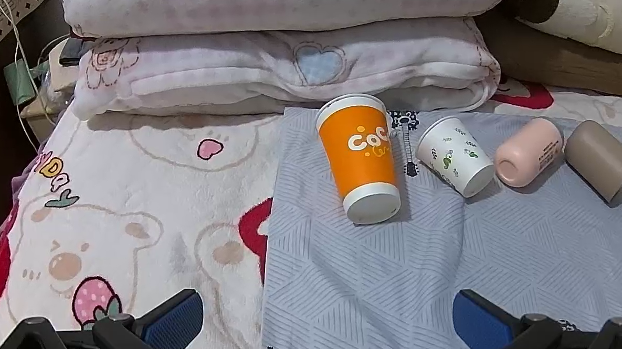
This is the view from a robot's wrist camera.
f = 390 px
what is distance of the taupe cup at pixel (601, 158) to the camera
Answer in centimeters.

It's about 43.1cm away.

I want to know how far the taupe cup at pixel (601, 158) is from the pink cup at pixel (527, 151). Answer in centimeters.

Somewhere around 12.7cm.

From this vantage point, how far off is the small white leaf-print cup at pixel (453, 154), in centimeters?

It's roughly 42.6cm from the lens.

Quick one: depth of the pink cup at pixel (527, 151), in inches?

Roughly 17.0in.

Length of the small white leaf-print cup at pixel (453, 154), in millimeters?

Looks like 98mm.

